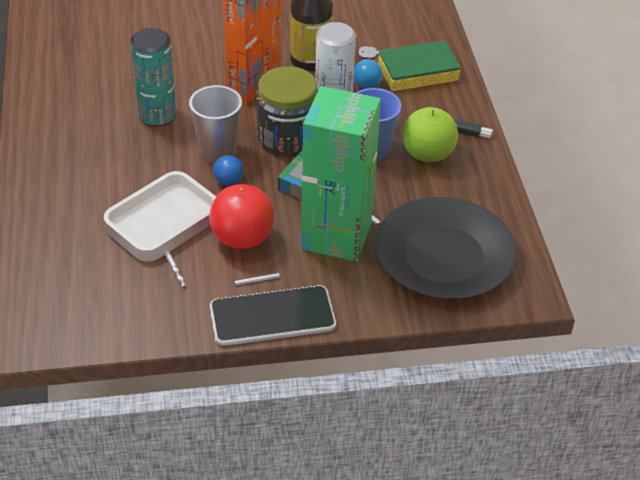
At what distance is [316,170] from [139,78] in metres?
0.34

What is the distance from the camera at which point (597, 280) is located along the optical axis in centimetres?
270.1

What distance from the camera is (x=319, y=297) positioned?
56.93 inches

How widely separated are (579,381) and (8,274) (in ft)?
2.40

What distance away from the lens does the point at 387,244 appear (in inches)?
59.18

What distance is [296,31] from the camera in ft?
5.66

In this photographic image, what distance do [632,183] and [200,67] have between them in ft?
4.92

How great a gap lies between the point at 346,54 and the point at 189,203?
29.3 centimetres

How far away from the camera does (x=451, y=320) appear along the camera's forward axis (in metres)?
1.44

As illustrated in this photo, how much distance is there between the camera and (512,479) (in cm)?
120.5

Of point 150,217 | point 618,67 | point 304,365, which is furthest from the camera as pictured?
point 618,67

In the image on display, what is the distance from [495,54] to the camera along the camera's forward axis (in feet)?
10.76

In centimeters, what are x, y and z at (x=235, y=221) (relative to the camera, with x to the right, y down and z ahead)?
(-10.3, -2.3, 145.8)

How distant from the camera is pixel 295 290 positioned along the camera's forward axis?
1.45 m

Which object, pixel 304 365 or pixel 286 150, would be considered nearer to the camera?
pixel 286 150

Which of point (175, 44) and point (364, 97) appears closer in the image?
point (364, 97)

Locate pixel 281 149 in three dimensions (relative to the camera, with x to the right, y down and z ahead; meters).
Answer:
(-0.052, -0.123, 1.622)
